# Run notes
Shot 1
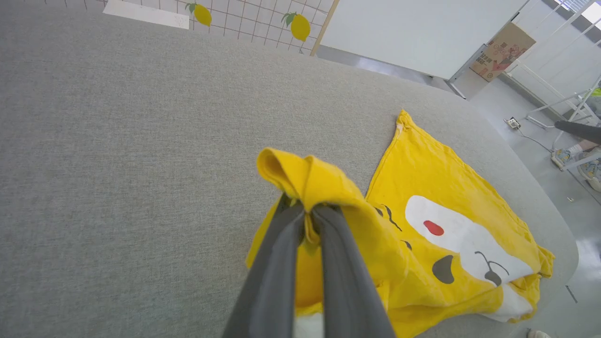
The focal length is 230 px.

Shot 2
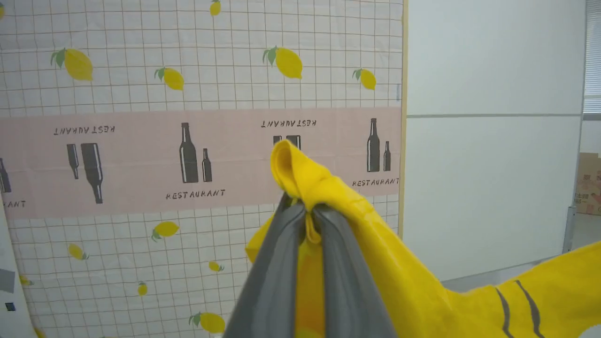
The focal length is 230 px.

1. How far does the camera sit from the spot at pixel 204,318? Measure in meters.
0.753 m or so.
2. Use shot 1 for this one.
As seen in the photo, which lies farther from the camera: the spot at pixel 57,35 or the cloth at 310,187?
The spot at pixel 57,35 is deeper.
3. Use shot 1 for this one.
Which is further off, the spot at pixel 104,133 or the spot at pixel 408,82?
That's the spot at pixel 408,82.
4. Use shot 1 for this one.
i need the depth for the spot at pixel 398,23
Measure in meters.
Close to 1.127 m.
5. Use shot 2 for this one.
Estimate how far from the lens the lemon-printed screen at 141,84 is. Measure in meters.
0.626 m.
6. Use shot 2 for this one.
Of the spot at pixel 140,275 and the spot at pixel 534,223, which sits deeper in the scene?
The spot at pixel 534,223 is deeper.
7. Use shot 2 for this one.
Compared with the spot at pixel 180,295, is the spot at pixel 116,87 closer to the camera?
yes
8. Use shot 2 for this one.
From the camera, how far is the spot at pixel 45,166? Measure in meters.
Maybe 0.608 m.
